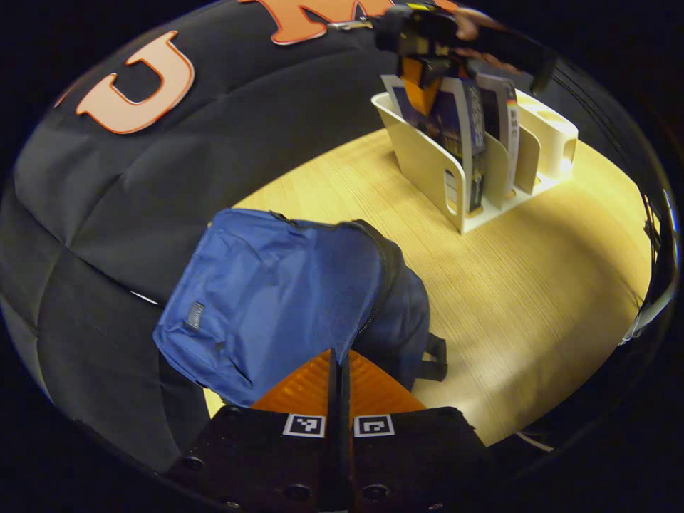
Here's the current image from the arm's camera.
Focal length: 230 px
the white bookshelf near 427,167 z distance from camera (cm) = 29.6
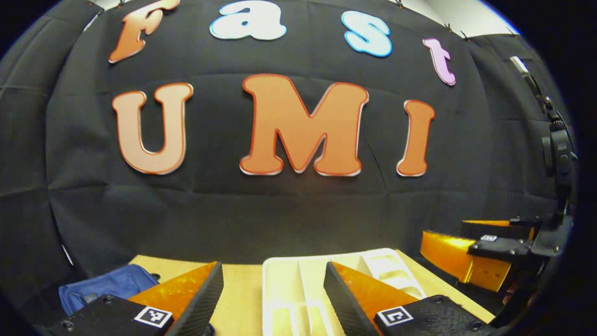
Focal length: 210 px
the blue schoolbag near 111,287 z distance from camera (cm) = 26.4
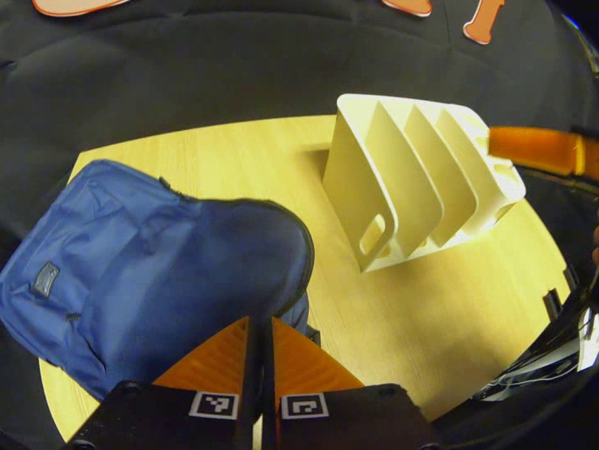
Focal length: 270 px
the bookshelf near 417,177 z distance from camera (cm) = 35.3
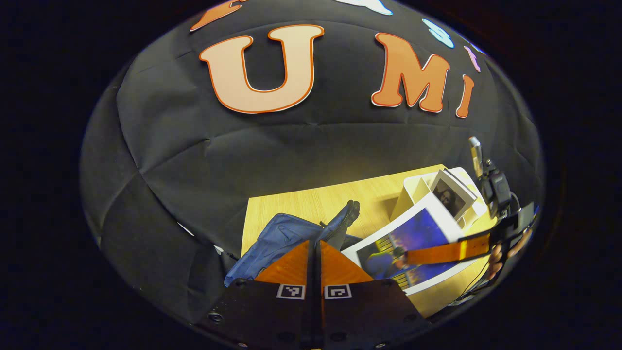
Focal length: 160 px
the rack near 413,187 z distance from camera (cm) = 43.3
